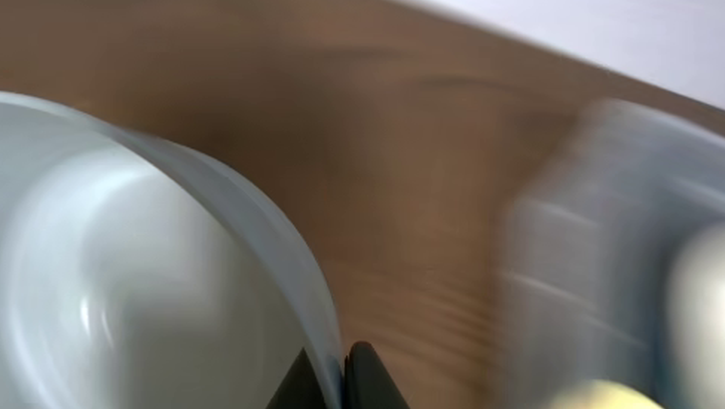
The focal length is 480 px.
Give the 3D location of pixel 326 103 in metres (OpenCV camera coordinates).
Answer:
(-0.032, -0.088, 0.418)

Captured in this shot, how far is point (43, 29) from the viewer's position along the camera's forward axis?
36.5 centimetres

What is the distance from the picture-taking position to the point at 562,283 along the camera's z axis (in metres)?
0.42

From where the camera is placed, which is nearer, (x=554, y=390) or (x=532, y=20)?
(x=554, y=390)

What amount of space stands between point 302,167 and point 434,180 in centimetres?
11.6

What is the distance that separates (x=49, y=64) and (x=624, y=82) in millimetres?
556

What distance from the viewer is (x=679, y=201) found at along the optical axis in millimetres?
407

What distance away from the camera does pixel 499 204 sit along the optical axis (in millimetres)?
434

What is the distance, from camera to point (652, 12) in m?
0.45

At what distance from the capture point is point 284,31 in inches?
16.98

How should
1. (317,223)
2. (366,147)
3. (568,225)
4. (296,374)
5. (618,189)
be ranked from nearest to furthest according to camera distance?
(296,374) < (317,223) < (366,147) < (568,225) < (618,189)

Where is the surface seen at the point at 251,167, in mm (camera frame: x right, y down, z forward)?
(-88, -29, 377)

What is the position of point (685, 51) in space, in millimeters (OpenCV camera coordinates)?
(318, -151, 493)

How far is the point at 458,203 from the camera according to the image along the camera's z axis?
421mm

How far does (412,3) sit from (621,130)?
9.80 inches

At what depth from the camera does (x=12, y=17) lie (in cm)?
36.1

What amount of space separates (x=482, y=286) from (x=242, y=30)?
30.0 centimetres

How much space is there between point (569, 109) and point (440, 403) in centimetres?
31.7

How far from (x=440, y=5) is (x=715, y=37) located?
0.26 m

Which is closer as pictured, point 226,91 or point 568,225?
point 226,91

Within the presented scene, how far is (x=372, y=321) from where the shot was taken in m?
0.36

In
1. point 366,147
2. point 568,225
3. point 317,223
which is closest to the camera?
point 317,223

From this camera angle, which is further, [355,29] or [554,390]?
[355,29]
